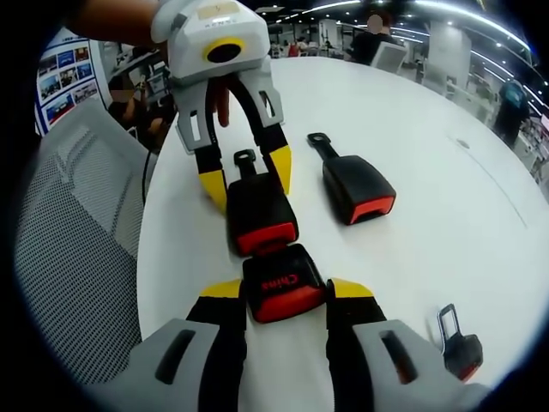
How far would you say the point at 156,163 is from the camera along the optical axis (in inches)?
10.42

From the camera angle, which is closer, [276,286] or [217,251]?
[276,286]

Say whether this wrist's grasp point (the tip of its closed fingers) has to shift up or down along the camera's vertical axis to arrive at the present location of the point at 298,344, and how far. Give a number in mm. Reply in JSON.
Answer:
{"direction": "down", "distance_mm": 34}

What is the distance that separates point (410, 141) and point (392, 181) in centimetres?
13.9

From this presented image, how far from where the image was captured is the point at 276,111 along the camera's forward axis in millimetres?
154

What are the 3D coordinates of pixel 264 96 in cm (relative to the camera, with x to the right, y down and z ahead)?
(-1.4, -9.9, 14.7)

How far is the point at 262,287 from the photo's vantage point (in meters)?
0.104

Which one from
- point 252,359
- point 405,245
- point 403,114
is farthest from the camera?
point 403,114

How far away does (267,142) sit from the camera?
0.160 m

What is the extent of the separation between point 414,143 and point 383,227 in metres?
0.208

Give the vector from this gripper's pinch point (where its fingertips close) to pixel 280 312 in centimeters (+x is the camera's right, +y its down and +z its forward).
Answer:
(-0.4, 0.4, -2.9)

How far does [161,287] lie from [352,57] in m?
1.647

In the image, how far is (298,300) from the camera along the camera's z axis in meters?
0.098

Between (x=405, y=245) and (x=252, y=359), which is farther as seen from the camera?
(x=405, y=245)

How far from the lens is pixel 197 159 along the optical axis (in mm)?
146

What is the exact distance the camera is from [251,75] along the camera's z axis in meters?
0.130

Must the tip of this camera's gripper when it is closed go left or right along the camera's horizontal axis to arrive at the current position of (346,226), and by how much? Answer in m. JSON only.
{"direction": "right", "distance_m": 0.055}

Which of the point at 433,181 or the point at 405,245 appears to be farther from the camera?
the point at 433,181

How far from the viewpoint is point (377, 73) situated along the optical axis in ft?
2.491

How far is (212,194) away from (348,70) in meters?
0.986

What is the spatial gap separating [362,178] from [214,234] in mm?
147

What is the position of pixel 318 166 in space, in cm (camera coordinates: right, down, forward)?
(4.6, -4.5, 21.2)

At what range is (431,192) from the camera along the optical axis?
168 mm

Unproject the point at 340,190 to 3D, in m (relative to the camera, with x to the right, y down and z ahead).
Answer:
(0.054, -0.012, 0.155)

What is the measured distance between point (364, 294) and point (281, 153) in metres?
0.136

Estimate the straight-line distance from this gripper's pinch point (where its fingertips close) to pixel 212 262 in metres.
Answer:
0.066

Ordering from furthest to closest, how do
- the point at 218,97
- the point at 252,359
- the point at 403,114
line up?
1. the point at 403,114
2. the point at 218,97
3. the point at 252,359
